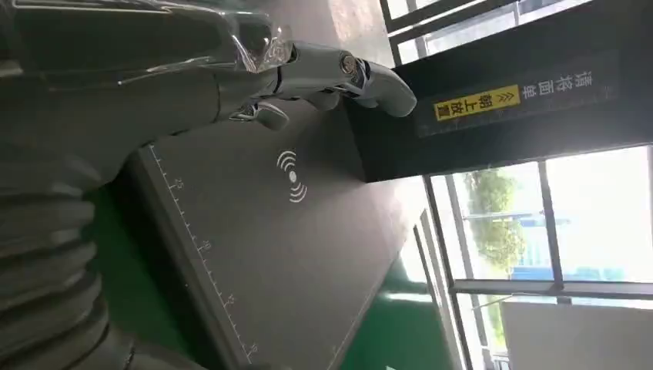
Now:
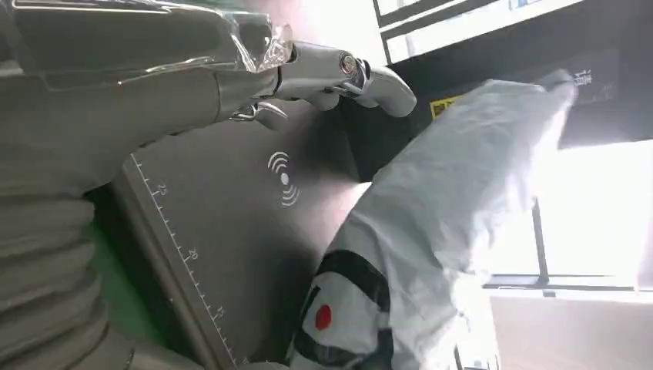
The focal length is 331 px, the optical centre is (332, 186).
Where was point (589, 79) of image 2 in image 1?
[590, 80]
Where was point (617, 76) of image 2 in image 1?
[617, 78]
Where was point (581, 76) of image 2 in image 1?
[581, 77]
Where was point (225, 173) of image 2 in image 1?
[236, 169]
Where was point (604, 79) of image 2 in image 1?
[605, 81]
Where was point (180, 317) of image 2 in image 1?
[194, 303]
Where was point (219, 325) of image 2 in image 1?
[230, 312]
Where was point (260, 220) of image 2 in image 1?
[269, 215]
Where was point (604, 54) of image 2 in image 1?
[604, 56]
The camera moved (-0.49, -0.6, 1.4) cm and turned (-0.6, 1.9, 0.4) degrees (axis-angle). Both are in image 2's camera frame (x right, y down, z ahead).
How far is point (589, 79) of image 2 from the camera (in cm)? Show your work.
Match in image 1: (590, 80)
Lens distortion: small
Corrected for the turn = (590, 80) rotated by (0.6, -1.9, -0.4) degrees = (573, 77)
Disparity in x = 573 - 589 = -16 px
Pixels from centre = 573 - 332 = 241 px
Depth = (focal length · move right - pixels from centre · move ahead) / disparity = (331 · (-0.49) - 241 · 1.4) / (-16) = (-162.19 - 337.4) / (-16) = -499.59 / (-16) = 31.2 cm
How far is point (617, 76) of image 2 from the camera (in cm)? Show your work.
Match in image 1: (617, 78)
Lens distortion: small
Corrected for the turn = (617, 78) rotated by (0.6, -1.9, -0.4) degrees = (599, 75)
Disparity in x = 599 - 617 = -18 px
Pixels from centre = 599 - 332 = 267 px
Depth = (focal length · move right - pixels from centre · move ahead) / disparity = (331 · (-0.49) - 267 · 1.4) / (-18) = (-162.19 - 373.8) / (-18) = -535.99 / (-18) = 29.8 cm
